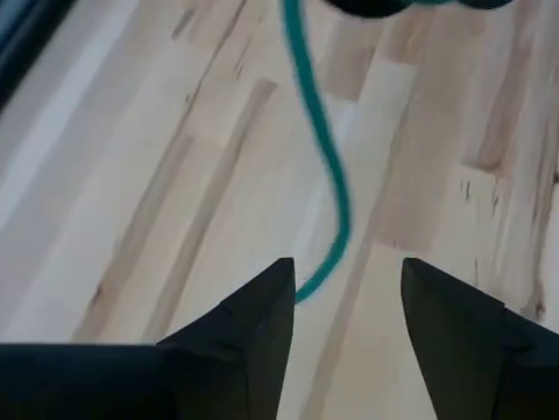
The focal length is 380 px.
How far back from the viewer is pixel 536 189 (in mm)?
281

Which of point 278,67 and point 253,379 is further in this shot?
point 278,67

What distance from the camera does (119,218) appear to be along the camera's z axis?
0.29 meters

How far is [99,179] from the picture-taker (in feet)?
0.99

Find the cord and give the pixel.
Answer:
(324, 152)

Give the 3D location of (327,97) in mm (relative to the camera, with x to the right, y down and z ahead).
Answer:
(41, -94, 315)

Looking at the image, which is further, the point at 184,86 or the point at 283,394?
the point at 184,86

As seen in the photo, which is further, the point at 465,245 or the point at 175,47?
the point at 175,47

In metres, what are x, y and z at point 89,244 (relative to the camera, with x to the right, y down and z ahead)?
(-0.139, 0.025, 0.287)

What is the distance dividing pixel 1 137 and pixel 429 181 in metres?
0.34

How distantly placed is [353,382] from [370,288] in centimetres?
6.3

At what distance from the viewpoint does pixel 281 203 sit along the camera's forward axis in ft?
0.95

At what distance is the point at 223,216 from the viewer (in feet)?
0.94

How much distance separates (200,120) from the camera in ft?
1.03

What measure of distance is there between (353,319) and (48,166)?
0.26m

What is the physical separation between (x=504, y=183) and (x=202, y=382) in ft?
1.01

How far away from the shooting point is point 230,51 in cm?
33.4

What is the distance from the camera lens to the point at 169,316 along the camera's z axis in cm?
26.7
